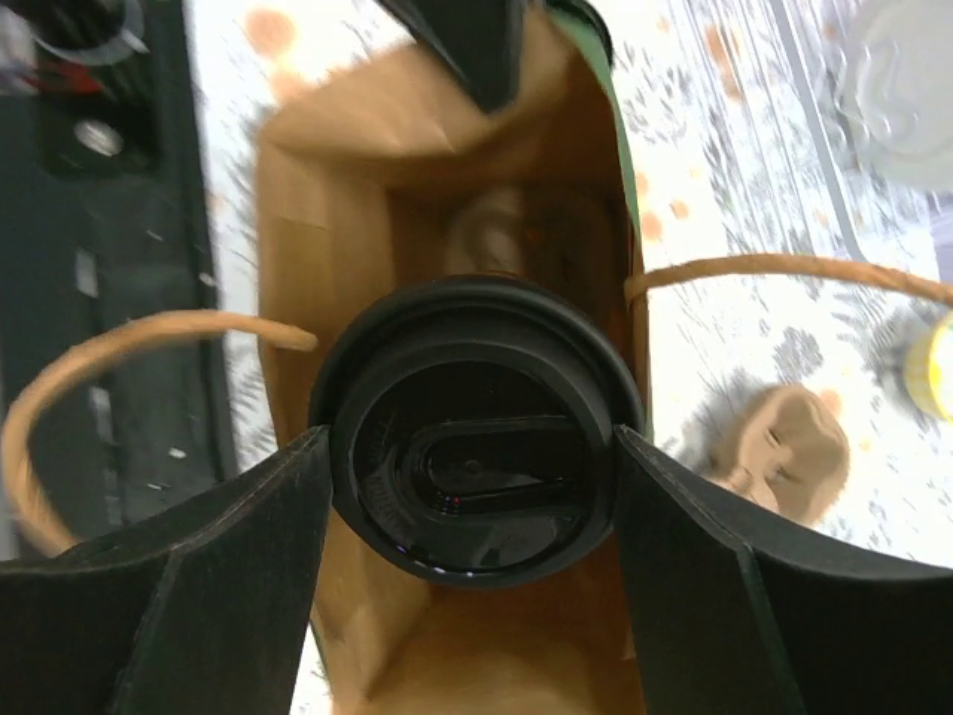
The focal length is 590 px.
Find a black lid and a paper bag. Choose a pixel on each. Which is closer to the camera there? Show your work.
Black lid: pixel (471, 398), depth ≈ 13.6 cm
Paper bag: pixel (373, 163), depth ≈ 21.5 cm
Compare the depths: 13.6 < 21.5
Closer: black lid
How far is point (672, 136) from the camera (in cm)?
52.1
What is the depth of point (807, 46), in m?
0.579
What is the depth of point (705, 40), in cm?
54.0
